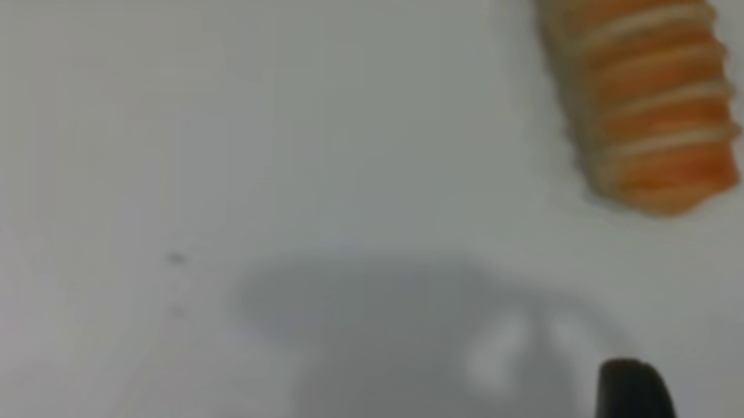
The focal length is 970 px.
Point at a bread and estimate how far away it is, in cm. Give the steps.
Pixel: (633, 29)
Edge pixels: (546, 55), (712, 9)
Size in pixels = sqrt((712 - 546)^2 + (55 - 9)^2) = 172 px
True size: about 6.8 cm
Distance from the camera = focal length * true size / size in pixels = 970 * 6.8 / 172 = 38.3 cm
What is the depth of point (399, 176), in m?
0.392
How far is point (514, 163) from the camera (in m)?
0.396
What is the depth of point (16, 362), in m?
0.368
